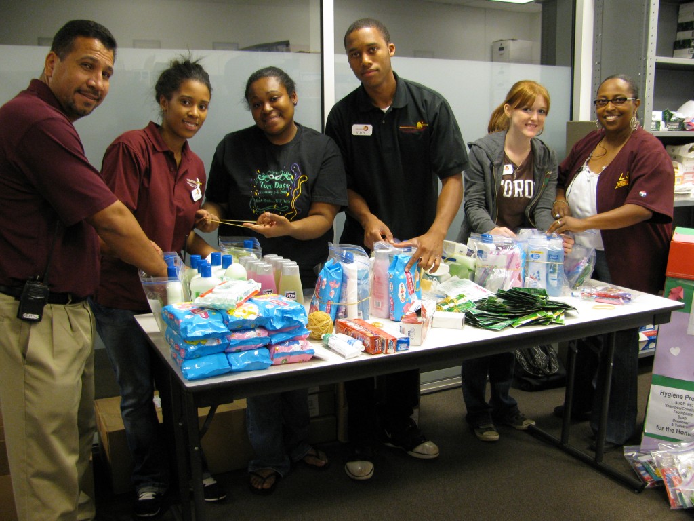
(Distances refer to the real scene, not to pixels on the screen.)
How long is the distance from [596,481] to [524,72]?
2462 mm

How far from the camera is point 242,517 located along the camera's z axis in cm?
229

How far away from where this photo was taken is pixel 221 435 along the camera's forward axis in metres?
2.54

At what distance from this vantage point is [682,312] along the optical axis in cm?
258

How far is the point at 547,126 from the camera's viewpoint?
150 inches

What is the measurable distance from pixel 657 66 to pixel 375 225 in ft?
8.18

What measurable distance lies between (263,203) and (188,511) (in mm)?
1176

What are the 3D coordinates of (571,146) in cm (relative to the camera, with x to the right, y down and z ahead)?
(145, -73, 368)

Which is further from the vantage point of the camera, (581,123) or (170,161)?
(581,123)

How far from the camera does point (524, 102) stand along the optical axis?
2.71 meters

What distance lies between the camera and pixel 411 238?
8.81 feet

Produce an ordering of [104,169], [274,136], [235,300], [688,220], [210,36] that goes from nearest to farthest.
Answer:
[235,300] < [104,169] < [274,136] < [210,36] < [688,220]

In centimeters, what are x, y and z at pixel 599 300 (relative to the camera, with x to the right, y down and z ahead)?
(104, 17, 234)

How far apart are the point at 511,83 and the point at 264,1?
162 cm

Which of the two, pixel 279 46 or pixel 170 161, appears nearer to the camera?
pixel 170 161

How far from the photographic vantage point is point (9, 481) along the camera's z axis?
200 centimetres

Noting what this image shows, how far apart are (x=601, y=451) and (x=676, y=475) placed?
31 centimetres

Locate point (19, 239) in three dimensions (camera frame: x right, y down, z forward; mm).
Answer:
(-961, -63, 1680)

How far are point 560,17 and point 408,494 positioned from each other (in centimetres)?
315

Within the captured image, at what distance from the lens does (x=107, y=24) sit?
2.62 metres

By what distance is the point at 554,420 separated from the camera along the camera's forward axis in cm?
308

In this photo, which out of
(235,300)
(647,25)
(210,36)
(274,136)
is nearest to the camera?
(235,300)
